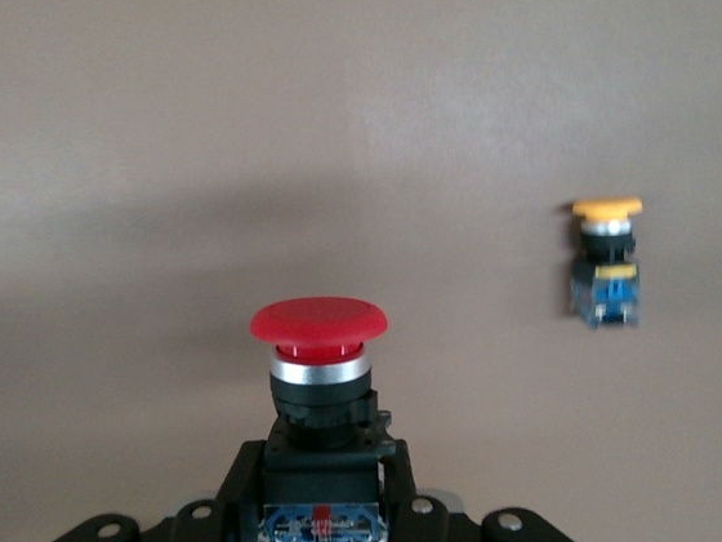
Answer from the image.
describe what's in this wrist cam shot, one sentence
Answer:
A red mushroom-head push button sits at the black gripper in the foreground, with a similar yellow-orange one lying on a plain beige surface to the right.
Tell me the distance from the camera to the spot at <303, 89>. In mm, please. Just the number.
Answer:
317
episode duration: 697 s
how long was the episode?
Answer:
697 s
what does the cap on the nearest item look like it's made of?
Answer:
It looks like molded plastic.
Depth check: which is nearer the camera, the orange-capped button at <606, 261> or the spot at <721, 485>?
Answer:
orange-capped button at <606, 261>
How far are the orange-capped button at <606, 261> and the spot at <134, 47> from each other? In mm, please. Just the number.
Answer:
323
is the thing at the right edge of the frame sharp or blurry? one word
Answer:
Blurry
